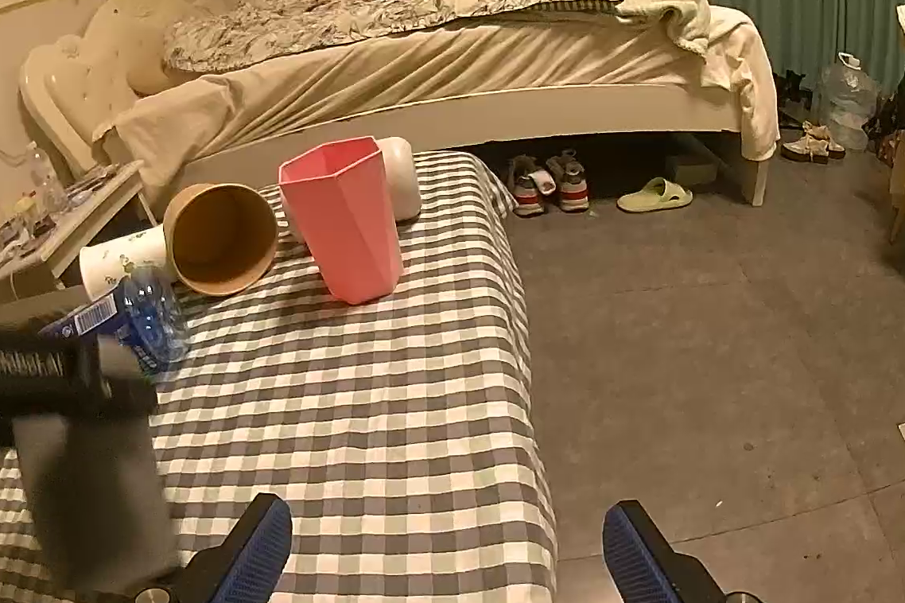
Which side, left or right, should the arm veer to deliberately nudge the brown paper cup at (221, 230)?
=> Left
Would the pink cup at (336, 197) take up more of the picture if it were relocated to the brown paper cup at (221, 230)'s position?
=> No
If the brown paper cup at (221, 230) were pushed a little toward the right edge of the frame, would it get farther from the centre?
=> No
